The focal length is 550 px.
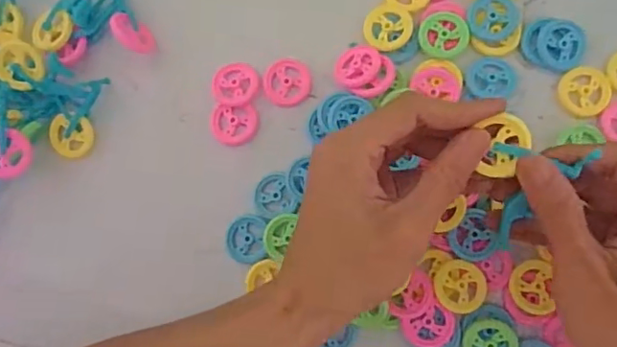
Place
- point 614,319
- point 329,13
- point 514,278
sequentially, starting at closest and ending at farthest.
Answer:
point 614,319
point 514,278
point 329,13

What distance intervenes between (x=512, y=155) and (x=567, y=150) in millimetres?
24

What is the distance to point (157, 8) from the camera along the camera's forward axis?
0.406m

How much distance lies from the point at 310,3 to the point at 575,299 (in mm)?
323

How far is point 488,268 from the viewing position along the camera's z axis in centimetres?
31.9

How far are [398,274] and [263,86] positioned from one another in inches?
6.23

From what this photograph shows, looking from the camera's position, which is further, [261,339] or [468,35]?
[468,35]

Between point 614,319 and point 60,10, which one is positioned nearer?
point 614,319

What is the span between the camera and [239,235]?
0.340 meters

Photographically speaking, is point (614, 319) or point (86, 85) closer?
point (614, 319)

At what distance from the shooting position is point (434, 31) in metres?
0.334

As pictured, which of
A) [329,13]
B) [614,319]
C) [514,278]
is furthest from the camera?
[329,13]

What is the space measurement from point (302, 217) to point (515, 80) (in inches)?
6.52

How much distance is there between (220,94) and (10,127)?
13.0cm

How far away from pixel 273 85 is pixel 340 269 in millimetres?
147

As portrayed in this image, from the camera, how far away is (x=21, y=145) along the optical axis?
1.098 ft

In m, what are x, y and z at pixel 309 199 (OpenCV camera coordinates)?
(0.001, 0.012, 0.256)

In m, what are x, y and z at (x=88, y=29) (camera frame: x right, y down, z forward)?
(-0.143, -0.094, 0.358)

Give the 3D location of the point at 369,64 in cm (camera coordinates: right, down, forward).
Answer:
(3.7, -6.6, 33.4)

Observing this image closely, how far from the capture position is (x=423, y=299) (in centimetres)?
31.5

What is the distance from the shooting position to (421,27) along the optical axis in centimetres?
33.5

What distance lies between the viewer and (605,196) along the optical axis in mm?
264

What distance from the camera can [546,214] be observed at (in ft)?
0.803
